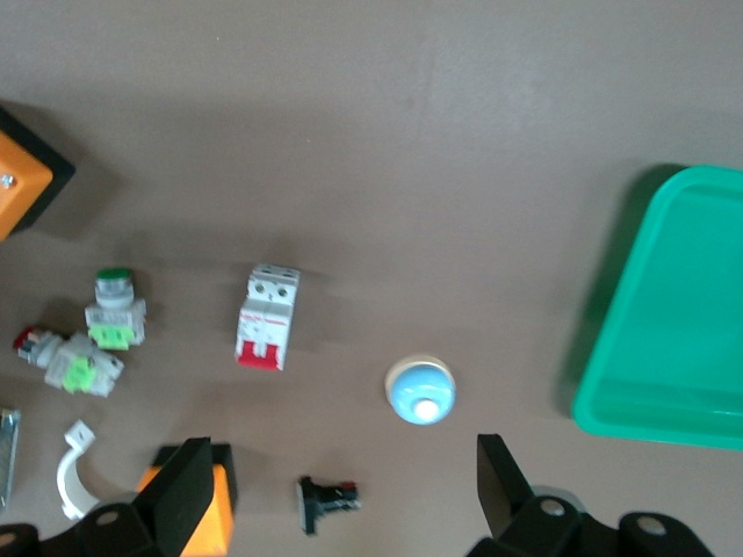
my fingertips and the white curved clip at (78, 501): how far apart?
~441 mm.
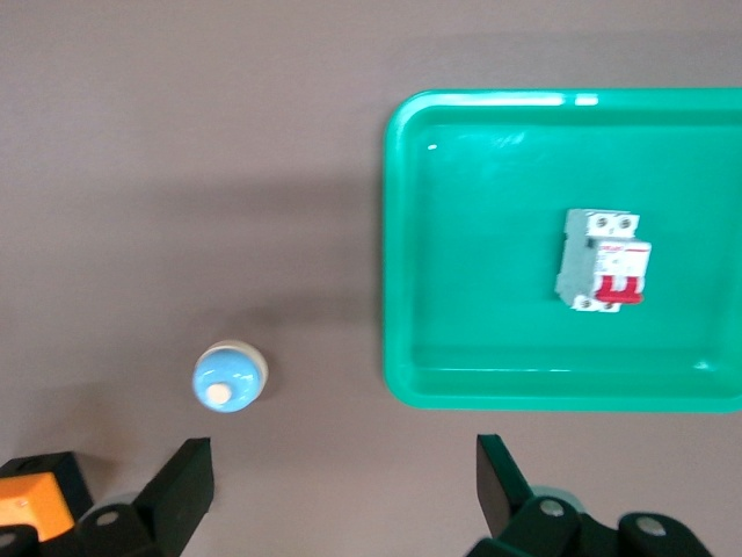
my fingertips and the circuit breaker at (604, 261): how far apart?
~245 mm.
